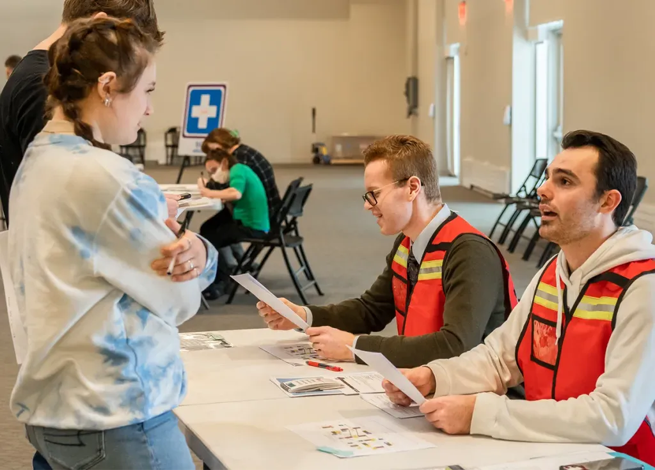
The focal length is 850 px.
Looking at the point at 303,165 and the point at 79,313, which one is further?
the point at 303,165

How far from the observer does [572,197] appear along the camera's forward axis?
1.88 m

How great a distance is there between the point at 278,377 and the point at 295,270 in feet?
17.4

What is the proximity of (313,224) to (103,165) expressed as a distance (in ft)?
29.6

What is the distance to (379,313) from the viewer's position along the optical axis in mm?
2730

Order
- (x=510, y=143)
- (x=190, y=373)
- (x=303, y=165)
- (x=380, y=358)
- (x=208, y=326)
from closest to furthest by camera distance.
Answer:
(x=380, y=358)
(x=190, y=373)
(x=208, y=326)
(x=510, y=143)
(x=303, y=165)

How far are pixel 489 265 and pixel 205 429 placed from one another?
3.04 feet

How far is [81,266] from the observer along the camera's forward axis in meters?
1.37

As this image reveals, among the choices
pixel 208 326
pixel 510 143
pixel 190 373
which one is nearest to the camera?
pixel 190 373

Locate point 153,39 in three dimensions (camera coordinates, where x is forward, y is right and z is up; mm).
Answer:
(1477, -302, 338)

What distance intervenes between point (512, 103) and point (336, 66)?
9.19 metres

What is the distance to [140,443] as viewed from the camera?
1407 mm

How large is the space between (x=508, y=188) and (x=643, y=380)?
994 centimetres

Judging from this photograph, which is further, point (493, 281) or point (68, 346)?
point (493, 281)

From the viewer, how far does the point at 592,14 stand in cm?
798

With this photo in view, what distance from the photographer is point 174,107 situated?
1956 cm

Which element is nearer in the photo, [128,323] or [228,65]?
[128,323]

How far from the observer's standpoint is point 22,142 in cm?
218

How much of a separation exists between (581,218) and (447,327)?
21.0 inches

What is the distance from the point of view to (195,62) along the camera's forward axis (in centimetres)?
1950

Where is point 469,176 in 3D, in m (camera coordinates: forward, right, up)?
(13.84, 2.30, 0.95)

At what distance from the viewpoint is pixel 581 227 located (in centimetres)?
188

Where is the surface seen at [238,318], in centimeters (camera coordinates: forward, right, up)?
(582, -61, -57)
